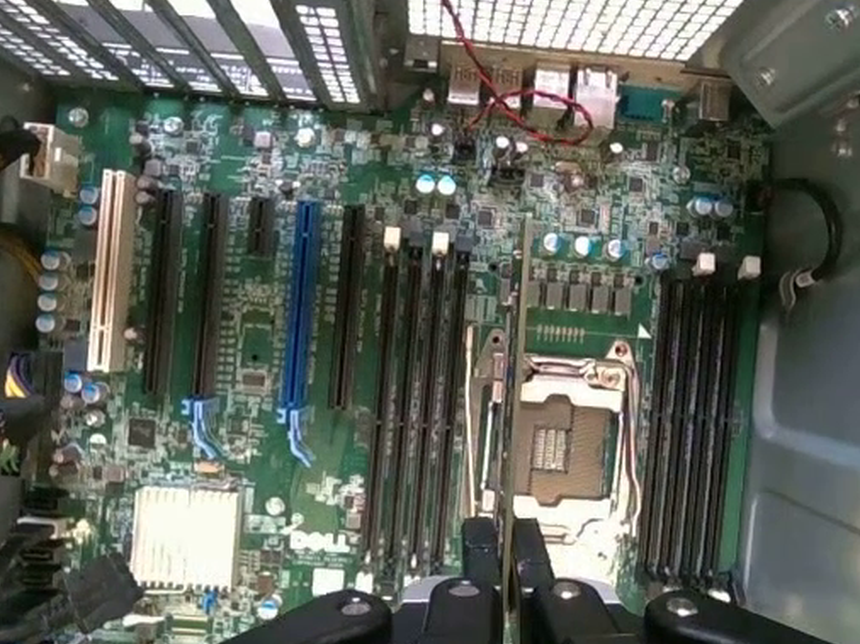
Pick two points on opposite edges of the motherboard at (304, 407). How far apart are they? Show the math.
Physical size ~ 30.2 cm
Endpoints: (59, 405), (747, 412)
Size in the image = sqrt((747 - 59)**2 + (412 - 405)**2) = 688 px
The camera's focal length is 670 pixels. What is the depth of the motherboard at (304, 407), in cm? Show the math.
Distance = focal length * physical size / size in the image = 670 * 30.2 / 688 = 29.4 cm
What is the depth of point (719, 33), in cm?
23.8
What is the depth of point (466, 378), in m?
0.30
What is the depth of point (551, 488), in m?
0.30
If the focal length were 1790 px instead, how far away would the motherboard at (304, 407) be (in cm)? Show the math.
Distance = focal length * physical size / size in the image = 1790 * 30.2 / 688 = 78.6 cm
